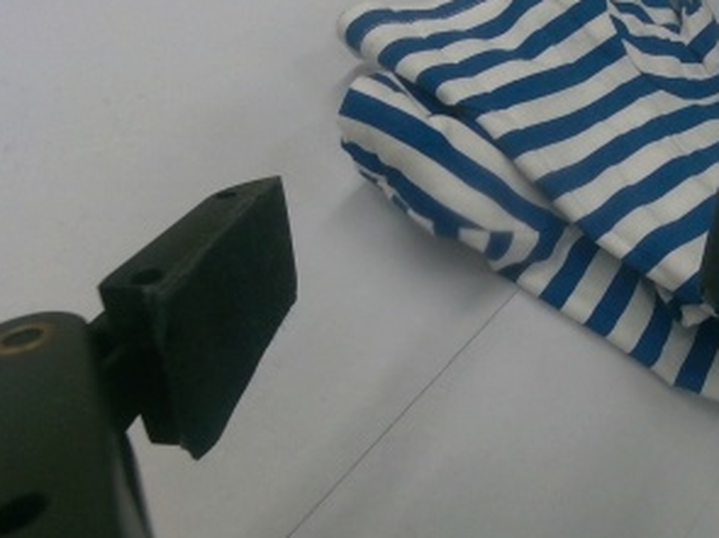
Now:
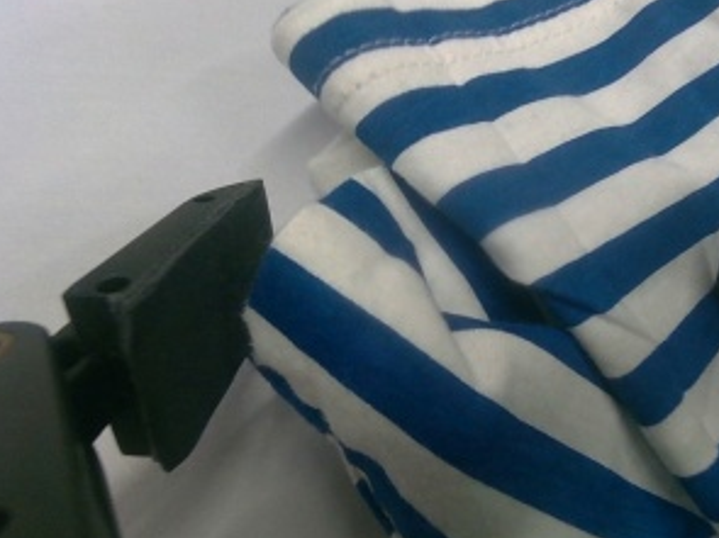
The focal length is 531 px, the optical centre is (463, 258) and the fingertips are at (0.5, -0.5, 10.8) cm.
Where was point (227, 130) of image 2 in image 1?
[311, 83]
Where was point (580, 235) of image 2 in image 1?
[483, 85]
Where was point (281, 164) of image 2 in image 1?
[339, 97]
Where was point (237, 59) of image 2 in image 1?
[313, 50]
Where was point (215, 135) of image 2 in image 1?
[305, 86]
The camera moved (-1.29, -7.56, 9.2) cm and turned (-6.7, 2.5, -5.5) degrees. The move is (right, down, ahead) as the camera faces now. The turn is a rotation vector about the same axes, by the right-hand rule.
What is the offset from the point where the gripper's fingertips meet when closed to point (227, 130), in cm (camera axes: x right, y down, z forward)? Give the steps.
Match in image 1: (311, 83)
Lens distortion: small
Without the rotation = (311, 83) rotated by (6.7, -2.5, 5.5) degrees = (299, -8)
Disparity in y = -8 − 130 = -138 px
Pixels from centre = -8 − 258 = -266 px
Depth = (focal length × move down − pixels from centre × move ahead) / disparity = (531 × (-7.56) − (-266) × 9.2) / (-138) = (-4014.36 − (-2447.2)) / (-138) = -1567.16 / (-138) = 11.4 cm
Right of the camera = (x − centre x) × depth / focal length = (227 − 463) × 11.4 / 531 = -5.1 cm
Down from the camera = (y − centre y) × depth / focal length = (130 − 258) × 11.4 / 531 = -2.7 cm
Offset = (right, down, depth) − fingertips = (-5.1, -2.7, 11.4) − (0.5, -0.5, 10.8) = (-5.6, -2.2, 0.6) cm
If I closed now, would that point be between the fingertips? no
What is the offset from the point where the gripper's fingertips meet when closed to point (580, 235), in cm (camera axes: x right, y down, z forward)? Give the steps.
Match in image 1: (483, 85)
Lens distortion: small
Without the rotation = (483, 85) rotated by (6.7, -2.5, 5.5) degrees = (481, 15)
Disparity in y = 15 − 235 = -220 px
Pixels from centre = 15 − 258 = -243 px
Depth = (focal length × move down − pixels from centre × move ahead) / disparity = (531 × (-7.56) − (-243) × 9.2) / (-220) = (-4014.36 − (-2235.6)) / (-220) = -1778.76 / (-220) = 8.1 cm
Right of the camera = (x − centre x) × depth / focal length = (580 − 463) × 8.1 / 531 = 1.8 cm
Down from the camera = (y − centre y) × depth / focal length = (235 − 258) × 8.1 / 531 = -0.4 cm
Offset = (right, down, depth) − fingertips = (1.8, -0.4, 8.1) − (0.5, -0.5, 10.8) = (1.3, 0.1, -2.7) cm
If I closed now, would that point be between the fingertips? maybe
